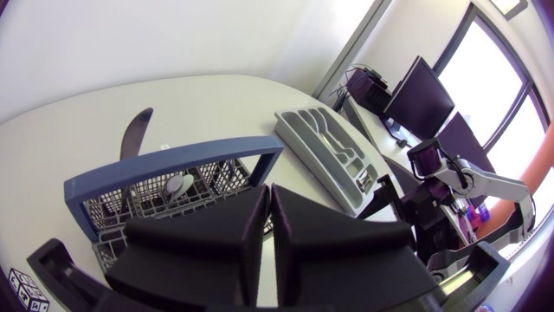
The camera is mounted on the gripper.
How far is the spot at pixel 314,55 to the blue carry handle at 173,160? I need it in mm. Digits only. Answer: 1145
Under 200 mm from the camera, the blue carry handle at 173,160? True or false? Answer: True.
How much further away from here is the spot at pixel 327,64 than the spot at pixel 219,19? I need it in mm. Digits only. Answer: 751
how far is the spot at pixel 429,178 from the spot at pixel 394,188 in real life
I need it in mm. Digits only. Answer: 79
Of the two, the spot at pixel 314,55 and the spot at pixel 394,188, which is closest to the camera? Answer: spot at pixel 394,188
Judge whether the spot at pixel 370,181 lies more than 900 mm away from the camera. True or false? Answer: False.
What's the additional depth of the spot at pixel 367,108 compared with the spot at pixel 429,178? I need it in mm. Digits only. Answer: 997
